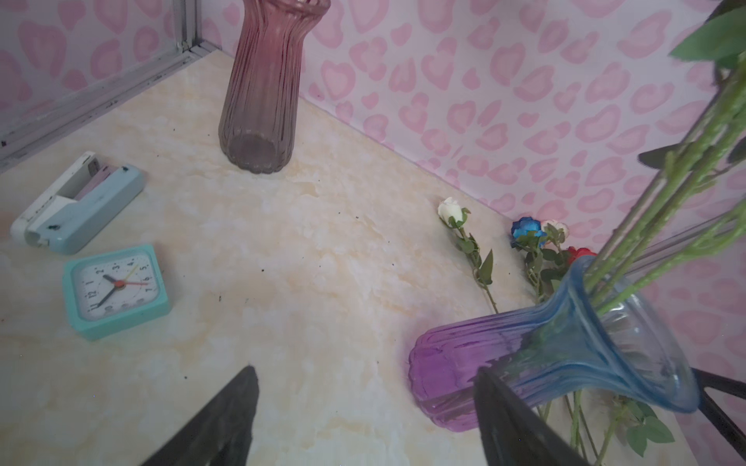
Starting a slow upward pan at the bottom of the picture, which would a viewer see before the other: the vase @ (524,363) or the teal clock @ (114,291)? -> The vase
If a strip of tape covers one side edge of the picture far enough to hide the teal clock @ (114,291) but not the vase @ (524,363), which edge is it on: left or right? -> Left
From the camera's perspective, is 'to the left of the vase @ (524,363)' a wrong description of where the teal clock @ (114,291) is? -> No
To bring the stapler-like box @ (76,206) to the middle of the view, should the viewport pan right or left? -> Left
